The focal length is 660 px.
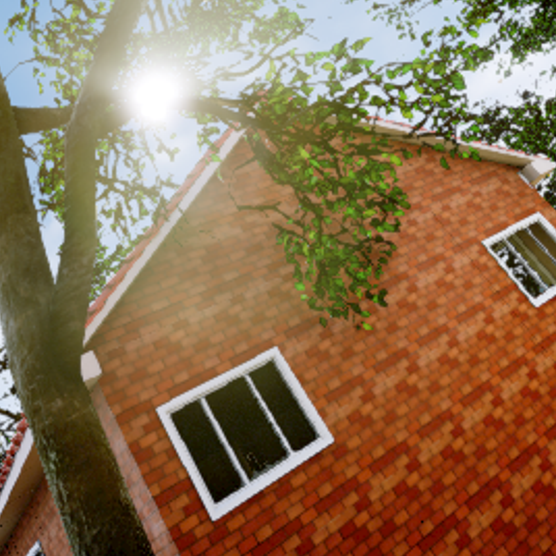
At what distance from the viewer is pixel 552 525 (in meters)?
10.3

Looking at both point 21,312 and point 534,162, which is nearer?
point 21,312

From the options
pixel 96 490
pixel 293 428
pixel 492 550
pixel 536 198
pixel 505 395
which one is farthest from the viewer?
pixel 536 198

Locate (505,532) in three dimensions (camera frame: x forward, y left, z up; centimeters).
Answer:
(996, -287, -314)

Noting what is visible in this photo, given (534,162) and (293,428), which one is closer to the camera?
(293,428)

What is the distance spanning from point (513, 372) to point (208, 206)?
17.9ft

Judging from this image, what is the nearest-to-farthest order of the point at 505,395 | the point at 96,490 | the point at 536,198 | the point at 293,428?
the point at 96,490, the point at 505,395, the point at 293,428, the point at 536,198

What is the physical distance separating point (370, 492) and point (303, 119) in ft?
15.8

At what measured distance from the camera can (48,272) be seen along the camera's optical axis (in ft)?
19.5

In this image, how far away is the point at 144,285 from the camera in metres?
9.32

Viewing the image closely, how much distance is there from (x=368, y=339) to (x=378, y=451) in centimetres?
161

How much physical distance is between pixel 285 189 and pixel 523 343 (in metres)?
4.60

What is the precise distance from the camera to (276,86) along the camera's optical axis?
8025 mm

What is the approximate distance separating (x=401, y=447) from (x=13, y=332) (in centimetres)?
600

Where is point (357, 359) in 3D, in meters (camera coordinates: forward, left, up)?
(10.27, -1.09, -1.07)

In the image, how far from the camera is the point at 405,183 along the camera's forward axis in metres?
12.7

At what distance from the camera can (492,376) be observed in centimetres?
1121

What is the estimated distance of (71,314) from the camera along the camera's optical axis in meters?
5.64

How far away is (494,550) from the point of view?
9.75m

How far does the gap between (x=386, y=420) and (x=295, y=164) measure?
12.7ft

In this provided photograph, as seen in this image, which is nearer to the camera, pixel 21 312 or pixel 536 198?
pixel 21 312

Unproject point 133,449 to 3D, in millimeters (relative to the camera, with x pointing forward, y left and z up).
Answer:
(8263, 1755, -1930)

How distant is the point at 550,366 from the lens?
467 inches
